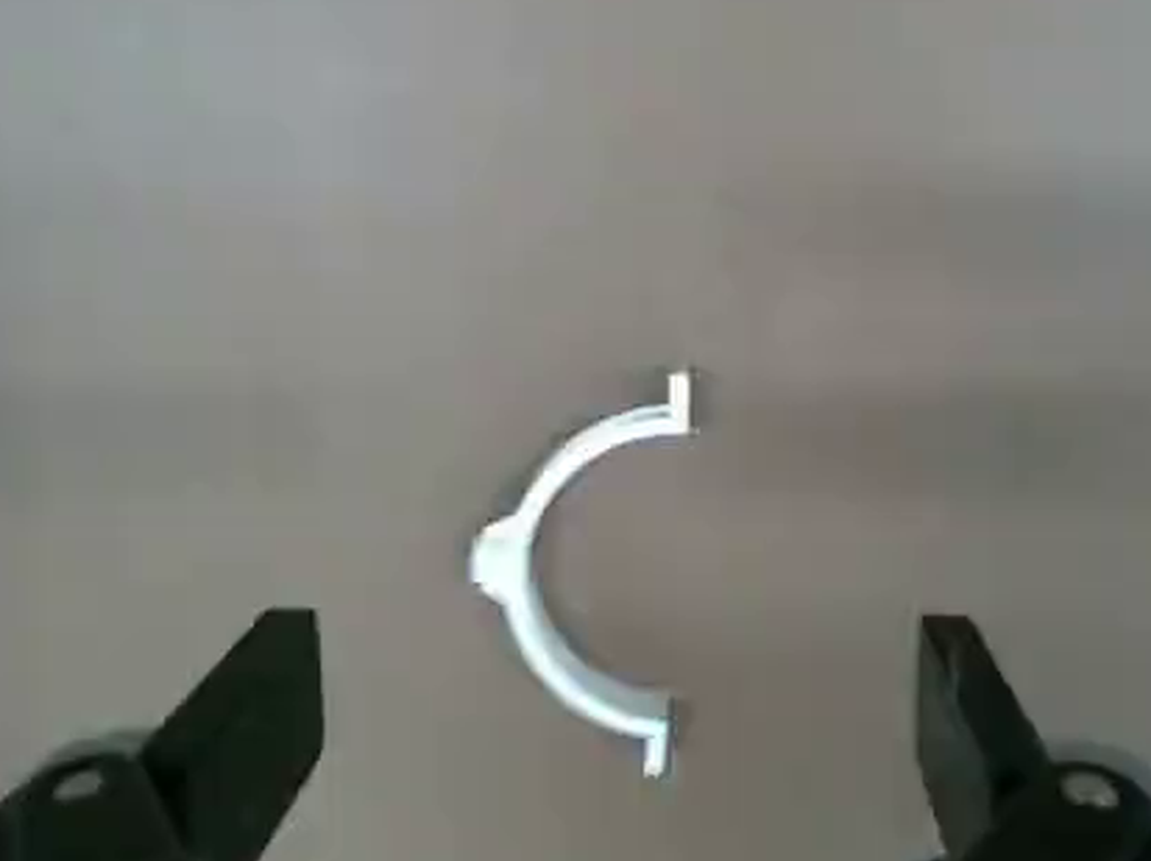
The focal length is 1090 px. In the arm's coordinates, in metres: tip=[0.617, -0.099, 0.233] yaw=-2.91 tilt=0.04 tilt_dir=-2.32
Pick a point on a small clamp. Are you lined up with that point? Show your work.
Small clamp: pixel (503, 561)
Going straight down, the gripper lands at: (647, 360)
Gap right in the image ≈ -0.053 m
Gap up in the image ≈ -0.074 m
Image right, in the arm's axes = (cos(yaw), sin(yaw)) = (cos(-2.91), sin(-2.91)) = (-0.973, -0.230)
Image up, in the arm's axes = (-sin(yaw), cos(yaw)) = (0.230, -0.973)
Move = gap right * image right + gap up * image up = -0.053 * (-0.973, -0.230) + (-0.074) * (0.230, -0.973) = (0.035, 0.084) m
Goal = tip + move = (0.617, -0.099) + (0.035, 0.084) = (0.652, -0.015) m
Distance to move = sqrt(0.035^2 + 0.084^2) = 0.091 m
Lined up (within 0.02 m)? 0.091 >= 0.02, so no
